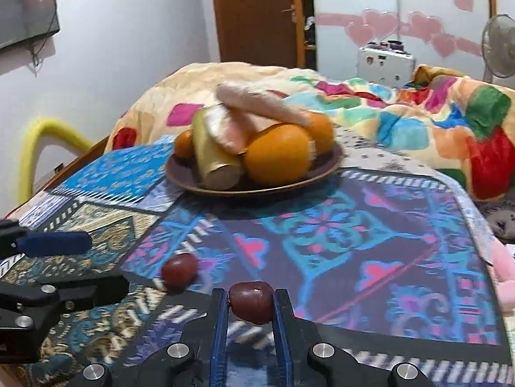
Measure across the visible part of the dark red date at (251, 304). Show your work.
Real size: about 1.8 cm
Edge pixels: (250, 281), (252, 323)
Size in the image = sqrt((252 - 250)^2 + (323 - 281)^2) = 42 px
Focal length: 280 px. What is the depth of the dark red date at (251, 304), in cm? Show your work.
Distance = focal length * real size / size in the image = 280 * 1.8 / 42 = 12.0 cm
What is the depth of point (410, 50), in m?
1.355
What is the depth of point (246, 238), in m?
0.205
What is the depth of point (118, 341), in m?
0.138
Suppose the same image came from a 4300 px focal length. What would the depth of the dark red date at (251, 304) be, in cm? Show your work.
Distance = focal length * real size / size in the image = 4300 * 1.8 / 42 = 184.3 cm
